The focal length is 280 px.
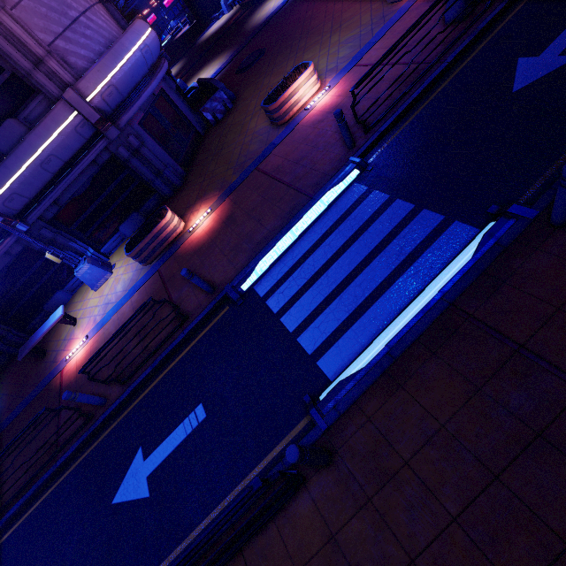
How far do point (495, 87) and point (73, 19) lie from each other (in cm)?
1278

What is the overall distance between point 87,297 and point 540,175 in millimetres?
14959

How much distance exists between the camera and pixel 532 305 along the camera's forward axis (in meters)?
3.94

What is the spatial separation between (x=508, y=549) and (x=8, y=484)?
40.2 ft

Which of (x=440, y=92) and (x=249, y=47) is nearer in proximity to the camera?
(x=440, y=92)

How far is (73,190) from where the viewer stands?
11312 millimetres

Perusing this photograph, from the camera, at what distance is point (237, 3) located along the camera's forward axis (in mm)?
29344

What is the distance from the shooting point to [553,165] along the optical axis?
492 centimetres

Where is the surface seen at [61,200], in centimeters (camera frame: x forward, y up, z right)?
(1127, 329, -882)

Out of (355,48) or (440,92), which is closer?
(440,92)

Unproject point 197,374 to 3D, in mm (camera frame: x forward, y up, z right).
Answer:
(6875, -2224, -2073)

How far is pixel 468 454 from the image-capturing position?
3541 mm

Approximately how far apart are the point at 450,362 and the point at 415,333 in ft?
2.08

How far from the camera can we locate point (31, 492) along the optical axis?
7.66 meters

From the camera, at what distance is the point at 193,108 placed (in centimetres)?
1836

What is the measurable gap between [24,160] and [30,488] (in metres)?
9.94

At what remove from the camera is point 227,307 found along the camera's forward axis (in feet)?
24.6

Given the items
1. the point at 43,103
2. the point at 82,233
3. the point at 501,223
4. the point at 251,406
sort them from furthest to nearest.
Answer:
the point at 82,233 → the point at 43,103 → the point at 251,406 → the point at 501,223

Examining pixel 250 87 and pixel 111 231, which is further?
pixel 250 87

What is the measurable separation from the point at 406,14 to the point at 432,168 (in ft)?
25.4

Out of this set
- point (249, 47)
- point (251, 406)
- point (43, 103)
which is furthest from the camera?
point (249, 47)

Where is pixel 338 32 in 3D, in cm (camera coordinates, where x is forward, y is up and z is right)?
(1216, 1077, 237)

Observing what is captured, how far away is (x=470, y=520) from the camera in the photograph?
10.7ft
